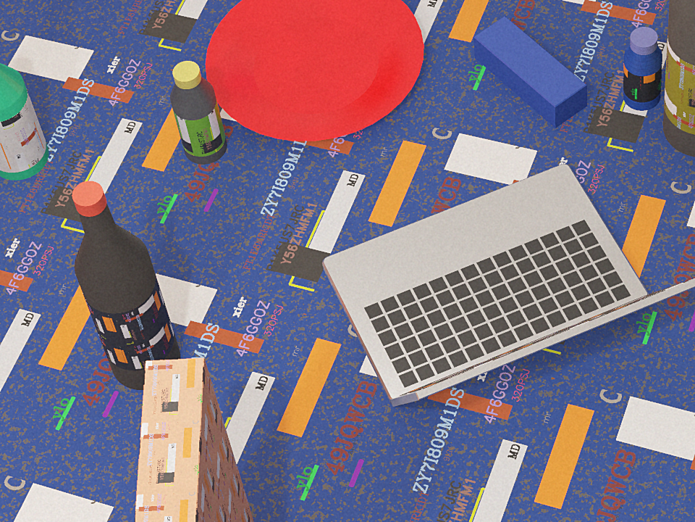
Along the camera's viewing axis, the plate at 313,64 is 8 ft out.
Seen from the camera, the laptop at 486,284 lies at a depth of 7 ft.
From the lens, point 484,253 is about 7 ft away.
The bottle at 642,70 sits 7 ft from the camera.
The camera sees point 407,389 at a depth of 7 ft.
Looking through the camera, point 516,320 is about 7 ft away.
